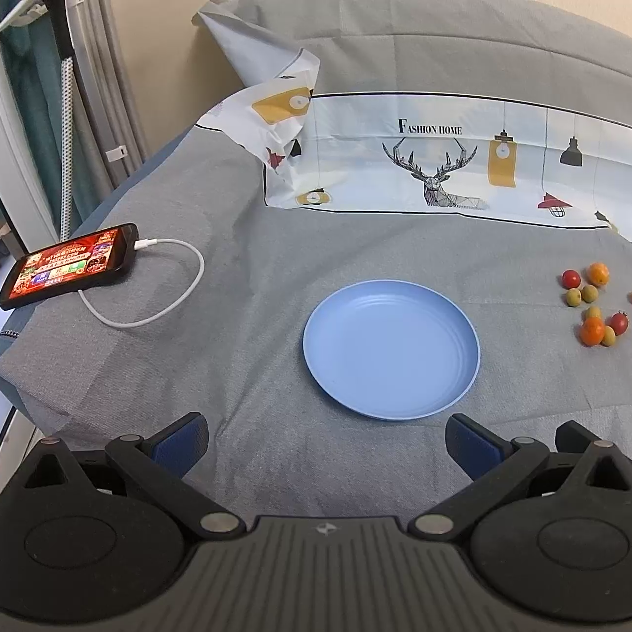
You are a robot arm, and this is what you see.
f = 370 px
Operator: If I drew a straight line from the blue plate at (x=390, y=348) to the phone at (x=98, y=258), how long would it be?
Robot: 322 millimetres
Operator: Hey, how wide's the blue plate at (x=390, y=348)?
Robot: 197 millimetres
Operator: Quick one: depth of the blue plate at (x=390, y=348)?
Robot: 413 millimetres
